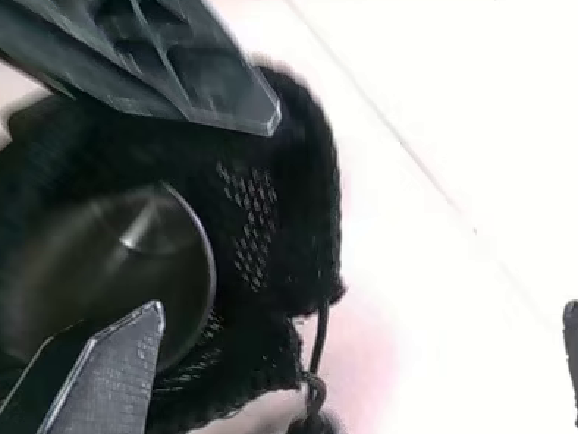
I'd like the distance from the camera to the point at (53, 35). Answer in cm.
9.6 centimeters.
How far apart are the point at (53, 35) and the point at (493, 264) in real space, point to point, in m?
0.219 meters.
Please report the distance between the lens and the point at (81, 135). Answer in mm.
115 millimeters.
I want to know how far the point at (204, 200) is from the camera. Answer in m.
0.132 meters.
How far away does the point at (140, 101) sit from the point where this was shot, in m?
0.107 meters.
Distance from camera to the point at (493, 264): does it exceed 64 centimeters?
No.
